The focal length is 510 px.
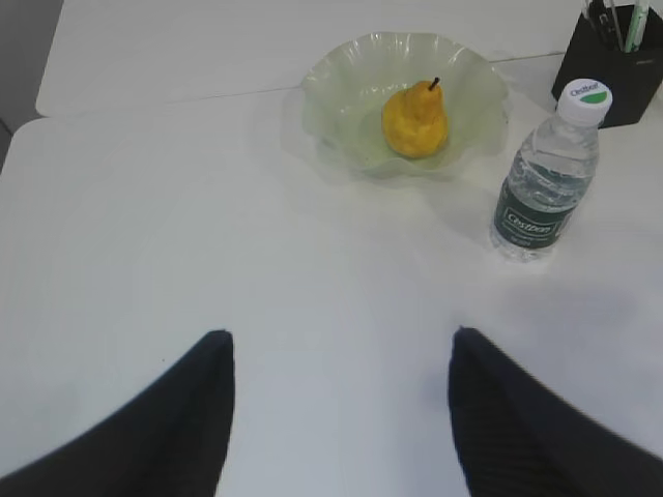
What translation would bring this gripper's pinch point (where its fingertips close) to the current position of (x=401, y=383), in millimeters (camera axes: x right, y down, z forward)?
(54, 92, 295)

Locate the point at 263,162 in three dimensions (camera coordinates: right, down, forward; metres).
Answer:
(-0.077, -0.077, 0.563)

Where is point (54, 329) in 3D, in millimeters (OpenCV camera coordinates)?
(-248, 88, 457)

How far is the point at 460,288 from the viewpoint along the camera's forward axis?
18.20 inches

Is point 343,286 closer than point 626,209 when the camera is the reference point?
Yes

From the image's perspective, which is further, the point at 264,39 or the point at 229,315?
the point at 264,39

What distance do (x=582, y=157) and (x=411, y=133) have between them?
181 millimetres

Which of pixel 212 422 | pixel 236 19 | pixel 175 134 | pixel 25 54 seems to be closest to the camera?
pixel 212 422

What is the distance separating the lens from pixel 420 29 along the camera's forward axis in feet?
2.26

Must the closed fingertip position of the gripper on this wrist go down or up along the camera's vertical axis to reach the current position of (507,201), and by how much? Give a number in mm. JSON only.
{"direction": "up", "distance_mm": 57}

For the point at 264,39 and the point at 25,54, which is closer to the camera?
the point at 264,39

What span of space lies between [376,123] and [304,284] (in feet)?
0.72

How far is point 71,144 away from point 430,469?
1.674ft

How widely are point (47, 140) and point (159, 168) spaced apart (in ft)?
0.49

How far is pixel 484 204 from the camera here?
20.33 inches

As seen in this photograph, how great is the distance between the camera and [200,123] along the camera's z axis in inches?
23.69

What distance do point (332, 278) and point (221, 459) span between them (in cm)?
36.6

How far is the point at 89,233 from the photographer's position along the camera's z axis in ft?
1.70

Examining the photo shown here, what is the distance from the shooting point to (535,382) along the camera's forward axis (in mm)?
93

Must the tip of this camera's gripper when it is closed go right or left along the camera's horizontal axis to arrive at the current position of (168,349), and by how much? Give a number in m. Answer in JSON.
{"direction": "left", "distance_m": 0.144}

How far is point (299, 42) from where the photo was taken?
0.68m

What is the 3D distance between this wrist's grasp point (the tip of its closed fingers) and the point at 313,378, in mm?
314

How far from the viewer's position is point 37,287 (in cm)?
48.3

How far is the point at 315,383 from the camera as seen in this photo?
0.42 metres

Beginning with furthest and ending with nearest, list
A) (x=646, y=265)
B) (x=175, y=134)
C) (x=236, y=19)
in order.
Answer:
(x=236, y=19)
(x=175, y=134)
(x=646, y=265)

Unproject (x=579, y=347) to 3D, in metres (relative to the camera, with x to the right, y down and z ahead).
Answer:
(0.205, 0.096, 0.426)

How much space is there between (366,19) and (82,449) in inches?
28.27
